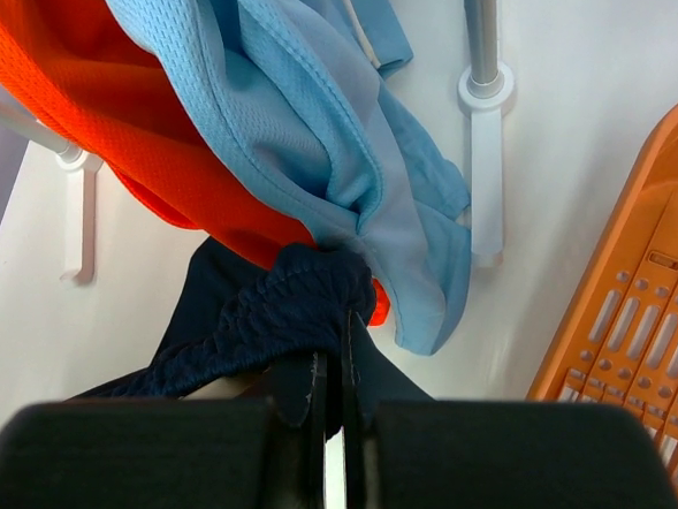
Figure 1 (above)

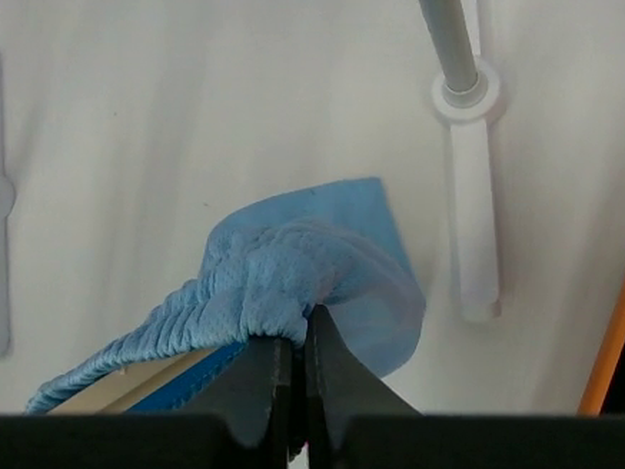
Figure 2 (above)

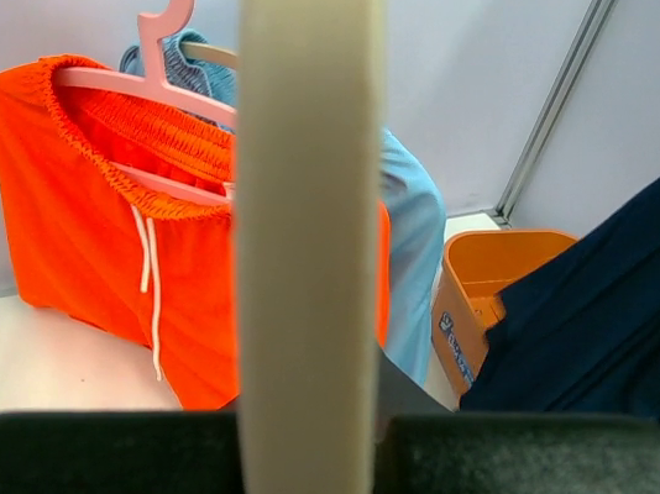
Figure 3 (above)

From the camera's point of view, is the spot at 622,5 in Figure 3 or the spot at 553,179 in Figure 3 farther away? the spot at 553,179 in Figure 3
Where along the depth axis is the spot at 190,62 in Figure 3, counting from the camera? 513 mm
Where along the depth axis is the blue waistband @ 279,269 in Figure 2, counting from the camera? 134 mm
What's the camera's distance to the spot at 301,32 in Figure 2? 553 mm
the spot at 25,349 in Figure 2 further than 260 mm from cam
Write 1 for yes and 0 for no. 1
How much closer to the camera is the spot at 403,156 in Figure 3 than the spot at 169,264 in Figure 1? 143 mm
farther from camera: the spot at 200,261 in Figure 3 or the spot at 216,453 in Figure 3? the spot at 200,261 in Figure 3
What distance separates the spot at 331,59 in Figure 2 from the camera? 536 mm
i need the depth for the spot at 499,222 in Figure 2 454 mm
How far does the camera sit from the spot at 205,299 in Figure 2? 137 mm
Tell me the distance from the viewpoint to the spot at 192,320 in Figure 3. 562 mm
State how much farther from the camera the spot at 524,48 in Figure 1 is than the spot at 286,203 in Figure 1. 333 mm
